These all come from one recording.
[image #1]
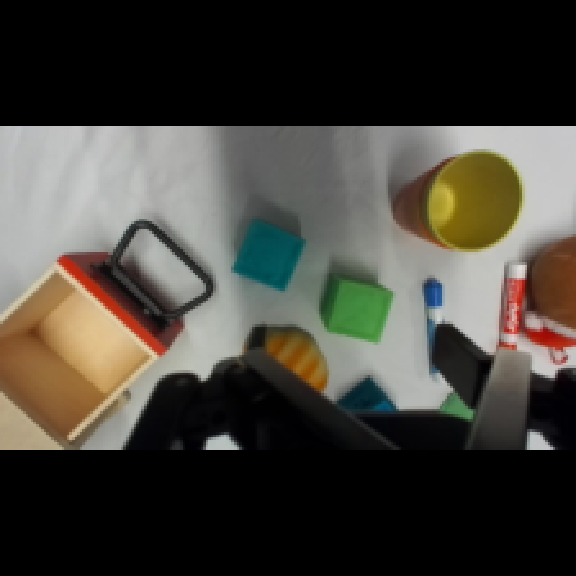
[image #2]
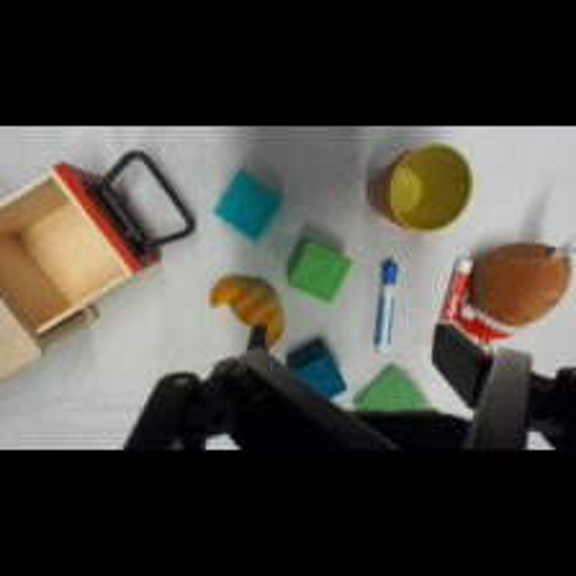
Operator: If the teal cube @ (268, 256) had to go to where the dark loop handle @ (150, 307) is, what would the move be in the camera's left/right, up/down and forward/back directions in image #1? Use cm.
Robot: left: 12 centimeters, then down: 5 centimeters, then forward: 1 centimeter
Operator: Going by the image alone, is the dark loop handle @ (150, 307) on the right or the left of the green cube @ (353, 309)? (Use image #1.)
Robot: left
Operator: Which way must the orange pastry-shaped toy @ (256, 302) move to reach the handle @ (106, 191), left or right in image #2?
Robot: left
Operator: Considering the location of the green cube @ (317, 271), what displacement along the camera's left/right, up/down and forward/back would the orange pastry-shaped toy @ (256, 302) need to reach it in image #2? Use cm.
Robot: right: 7 centimeters, then up: 4 centimeters, then back: 3 centimeters
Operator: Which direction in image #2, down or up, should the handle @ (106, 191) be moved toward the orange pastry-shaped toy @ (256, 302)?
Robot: down
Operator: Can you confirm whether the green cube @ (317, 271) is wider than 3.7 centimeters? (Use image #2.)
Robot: yes
